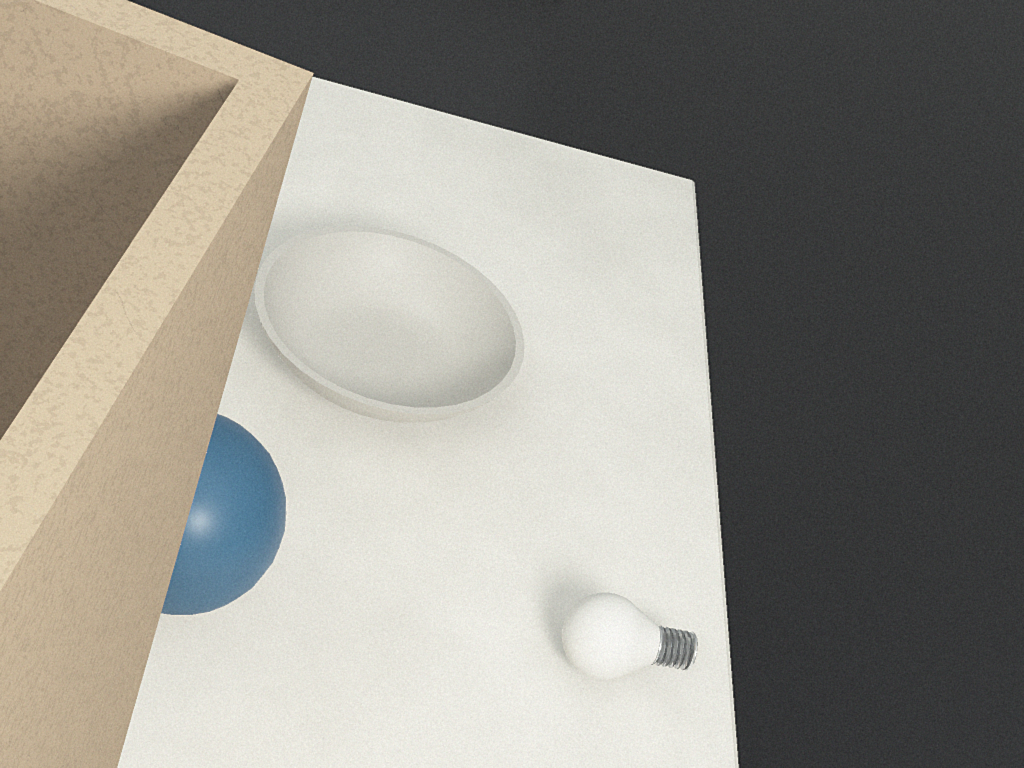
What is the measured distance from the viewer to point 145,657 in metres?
0.472

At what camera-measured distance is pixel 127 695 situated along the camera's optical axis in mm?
465

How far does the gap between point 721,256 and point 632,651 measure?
1513mm

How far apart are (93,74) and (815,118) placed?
202.1cm

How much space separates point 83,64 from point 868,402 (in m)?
1.640

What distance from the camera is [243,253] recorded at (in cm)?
36.8

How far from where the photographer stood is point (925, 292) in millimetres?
2121

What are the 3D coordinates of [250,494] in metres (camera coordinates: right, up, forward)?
(-0.069, -0.029, 0.523)

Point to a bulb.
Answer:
[621, 638]

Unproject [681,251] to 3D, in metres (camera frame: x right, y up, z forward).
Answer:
(0.065, 0.051, 0.756)

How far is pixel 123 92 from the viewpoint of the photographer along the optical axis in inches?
14.45

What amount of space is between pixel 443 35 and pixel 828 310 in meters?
0.539

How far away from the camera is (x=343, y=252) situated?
0.667m

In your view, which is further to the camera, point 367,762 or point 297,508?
point 297,508

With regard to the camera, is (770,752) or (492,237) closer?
(492,237)

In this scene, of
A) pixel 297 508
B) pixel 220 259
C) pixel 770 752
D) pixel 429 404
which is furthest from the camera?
pixel 770 752

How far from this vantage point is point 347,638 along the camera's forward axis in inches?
22.20

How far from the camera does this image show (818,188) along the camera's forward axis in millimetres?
2211
